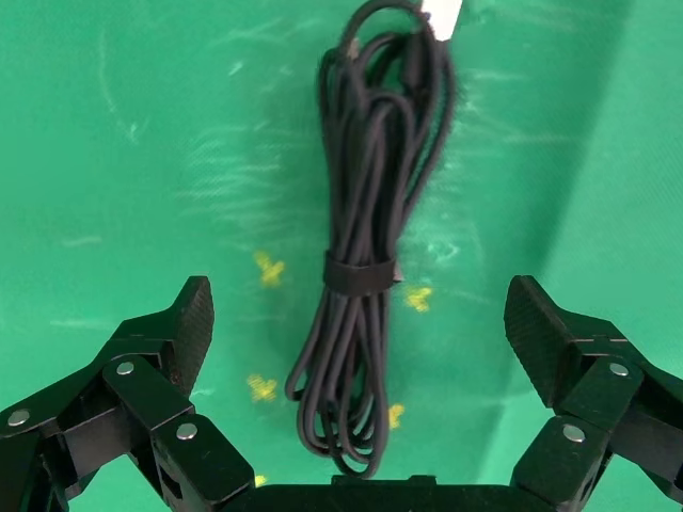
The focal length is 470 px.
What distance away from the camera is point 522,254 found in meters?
0.188

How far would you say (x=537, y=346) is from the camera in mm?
134

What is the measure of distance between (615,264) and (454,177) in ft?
0.244

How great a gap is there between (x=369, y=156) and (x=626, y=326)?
0.434 feet

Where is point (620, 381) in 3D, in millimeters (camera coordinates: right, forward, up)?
(60, 100, -27)

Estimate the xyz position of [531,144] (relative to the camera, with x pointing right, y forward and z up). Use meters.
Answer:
(0.071, 0.175, 0.042)

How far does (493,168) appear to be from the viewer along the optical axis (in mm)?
179

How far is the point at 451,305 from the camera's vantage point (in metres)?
0.198

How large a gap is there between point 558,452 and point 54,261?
0.710ft

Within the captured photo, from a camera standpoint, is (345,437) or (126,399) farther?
(345,437)

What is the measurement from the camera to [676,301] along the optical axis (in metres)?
0.189

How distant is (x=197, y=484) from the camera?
0.241ft

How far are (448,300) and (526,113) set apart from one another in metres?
0.079

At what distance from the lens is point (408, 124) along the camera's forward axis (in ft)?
0.514

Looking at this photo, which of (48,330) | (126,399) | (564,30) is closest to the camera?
(126,399)

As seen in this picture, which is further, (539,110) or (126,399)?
(539,110)

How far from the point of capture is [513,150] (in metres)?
0.176

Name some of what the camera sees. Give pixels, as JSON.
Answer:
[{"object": "bundled black data cable", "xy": [365, 244]}]
